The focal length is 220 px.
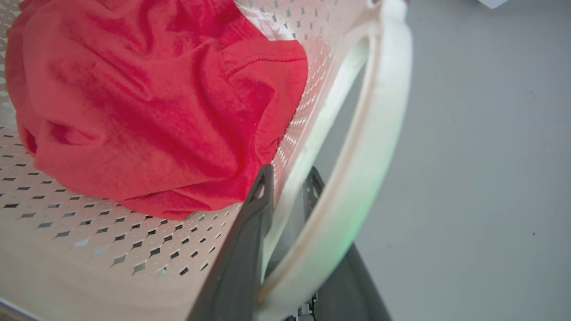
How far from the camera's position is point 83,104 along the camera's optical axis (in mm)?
163

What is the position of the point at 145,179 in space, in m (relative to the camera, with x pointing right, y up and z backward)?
(-0.107, -0.017, -0.169)

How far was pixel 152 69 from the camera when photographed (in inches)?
6.86

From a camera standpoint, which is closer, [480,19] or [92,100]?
[92,100]

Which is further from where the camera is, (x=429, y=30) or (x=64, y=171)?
(x=429, y=30)

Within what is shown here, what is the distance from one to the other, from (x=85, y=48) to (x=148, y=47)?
0.047 metres

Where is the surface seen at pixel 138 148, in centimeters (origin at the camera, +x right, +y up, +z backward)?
(-11.3, 0.7, -17.0)

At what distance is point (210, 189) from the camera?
188 mm

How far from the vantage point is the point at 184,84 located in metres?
0.176

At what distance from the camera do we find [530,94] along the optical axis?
16.24 inches

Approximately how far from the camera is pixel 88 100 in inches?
6.48

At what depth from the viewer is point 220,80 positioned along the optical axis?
0.602 feet

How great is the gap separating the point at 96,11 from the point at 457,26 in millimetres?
553

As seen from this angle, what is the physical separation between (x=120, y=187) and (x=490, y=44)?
62.5 cm

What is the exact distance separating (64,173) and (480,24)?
0.653 m

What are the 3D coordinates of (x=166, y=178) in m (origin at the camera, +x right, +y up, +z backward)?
(-0.092, -0.016, -0.173)

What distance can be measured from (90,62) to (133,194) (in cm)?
11.2

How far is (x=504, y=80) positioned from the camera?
0.412 metres

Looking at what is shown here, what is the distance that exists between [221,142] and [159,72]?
7.3cm

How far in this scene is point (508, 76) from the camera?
41.2 centimetres

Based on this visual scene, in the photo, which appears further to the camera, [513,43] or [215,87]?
[513,43]
